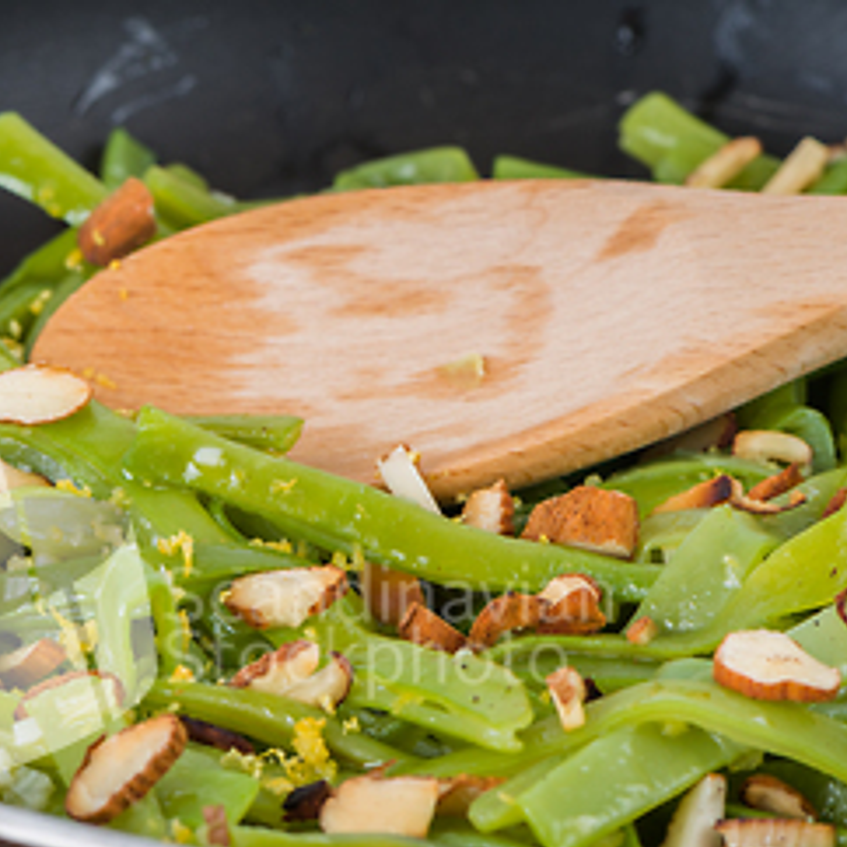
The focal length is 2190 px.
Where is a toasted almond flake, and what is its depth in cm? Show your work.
Location: (771, 666)
Edge pixels: (712, 656), (838, 684)
Apparent size = √((838 − 712)² + (684 − 656)²) = 129 px
Real size ≈ 1.6 cm
Depth = focal length × real size ÷ apparent size = 2190 × 1.6 ÷ 129 = 27.2 cm
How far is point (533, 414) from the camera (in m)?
0.335
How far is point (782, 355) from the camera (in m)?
0.333
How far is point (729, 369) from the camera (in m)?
0.333
